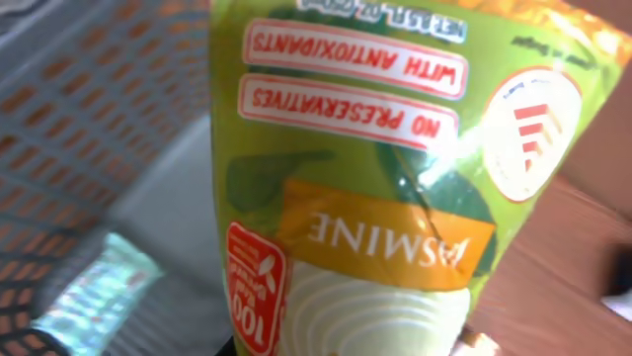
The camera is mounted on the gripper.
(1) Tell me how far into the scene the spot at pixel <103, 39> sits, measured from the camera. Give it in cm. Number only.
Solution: 26.2
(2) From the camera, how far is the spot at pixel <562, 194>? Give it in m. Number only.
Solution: 0.555
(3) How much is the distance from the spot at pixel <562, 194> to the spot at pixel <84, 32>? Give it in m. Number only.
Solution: 0.697
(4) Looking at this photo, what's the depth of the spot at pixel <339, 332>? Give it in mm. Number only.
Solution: 56
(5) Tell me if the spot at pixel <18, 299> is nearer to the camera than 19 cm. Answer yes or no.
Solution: no
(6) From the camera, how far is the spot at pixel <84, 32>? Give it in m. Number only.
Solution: 0.247
